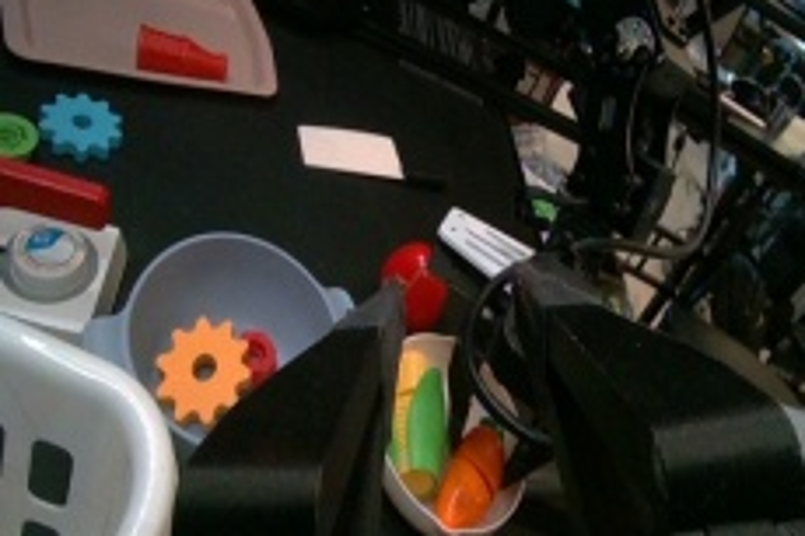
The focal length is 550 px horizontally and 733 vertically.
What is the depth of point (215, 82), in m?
0.508
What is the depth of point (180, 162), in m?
0.440
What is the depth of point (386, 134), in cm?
60.7
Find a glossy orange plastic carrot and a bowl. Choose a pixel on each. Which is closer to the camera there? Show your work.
Glossy orange plastic carrot: at (474, 474), depth: about 35.3 cm
Bowl: at (435, 348), depth: about 40.0 cm
Depths: 35.3 < 40.0
Closer to the camera: glossy orange plastic carrot
